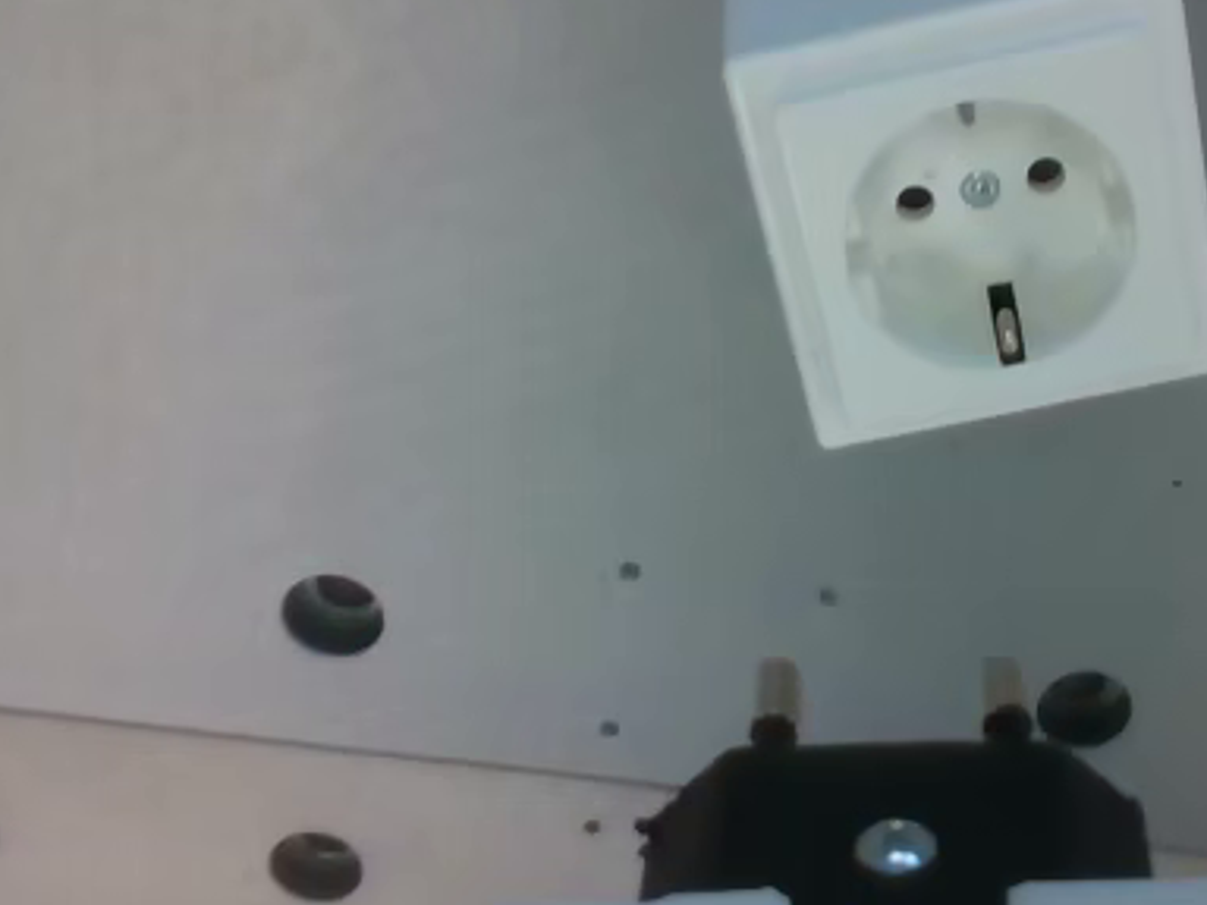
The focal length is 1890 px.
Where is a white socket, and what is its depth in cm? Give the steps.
Location: (960, 89)
Endpoints: (758, 210), (1191, 116)
Apparent size = √((1191 − 758)² + (210 − 116)²) = 443 px
Real size ≈ 6.0 cm
Depth = focal length × real size / apparent size = 1890 × 6.0 / 443 = 25.6 cm
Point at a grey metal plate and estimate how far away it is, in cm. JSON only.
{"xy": [297, 218], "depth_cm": 31.2}
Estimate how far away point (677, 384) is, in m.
0.328
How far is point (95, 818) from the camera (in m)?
0.374
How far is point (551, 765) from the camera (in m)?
0.368
